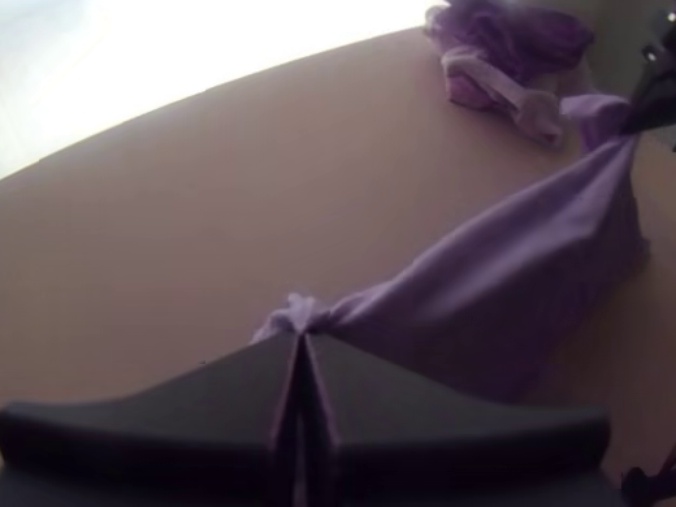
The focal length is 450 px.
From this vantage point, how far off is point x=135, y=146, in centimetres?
53.1 centimetres.

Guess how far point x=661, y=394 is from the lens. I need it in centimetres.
40.5 centimetres.

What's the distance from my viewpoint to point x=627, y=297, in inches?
18.8 inches.

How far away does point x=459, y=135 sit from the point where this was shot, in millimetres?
607 millimetres.

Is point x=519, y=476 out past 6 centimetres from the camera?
No.

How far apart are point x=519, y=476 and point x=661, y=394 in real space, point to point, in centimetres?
53.1 centimetres.

